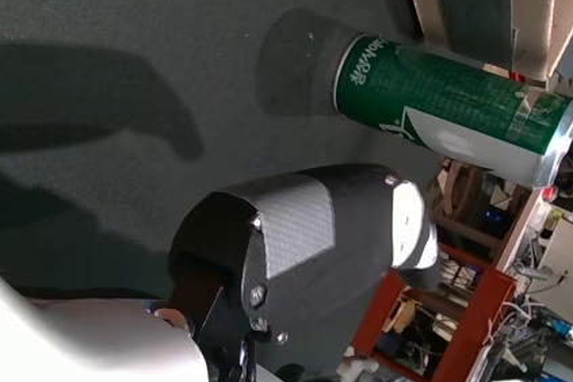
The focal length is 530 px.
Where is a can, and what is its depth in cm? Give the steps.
Location: (491, 121)
Endpoints: (341, 63), (566, 149)
Size in pixels = sqrt((566 - 341)^2 + (149 - 63)^2) = 241 px
Real size ≈ 12.9 cm
Depth = focal length * real size / size in pixels = 530 * 12.9 / 241 = 28.4 cm
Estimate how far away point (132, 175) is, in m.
0.201
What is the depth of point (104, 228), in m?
0.200
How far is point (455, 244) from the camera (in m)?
2.173
